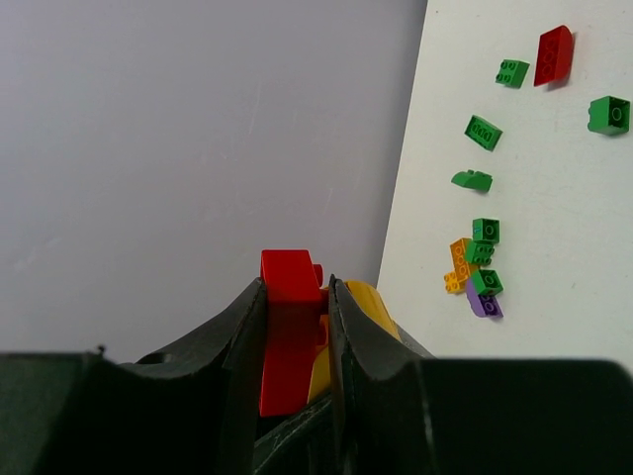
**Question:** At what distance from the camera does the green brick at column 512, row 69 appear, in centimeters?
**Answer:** 52 centimeters

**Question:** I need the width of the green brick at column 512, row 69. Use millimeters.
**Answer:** 35 millimeters

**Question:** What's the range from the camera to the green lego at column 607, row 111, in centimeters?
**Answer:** 39 centimeters

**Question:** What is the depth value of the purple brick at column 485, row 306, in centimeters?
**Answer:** 53 centimeters

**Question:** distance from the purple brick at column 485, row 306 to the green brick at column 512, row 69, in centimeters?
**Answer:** 33 centimeters

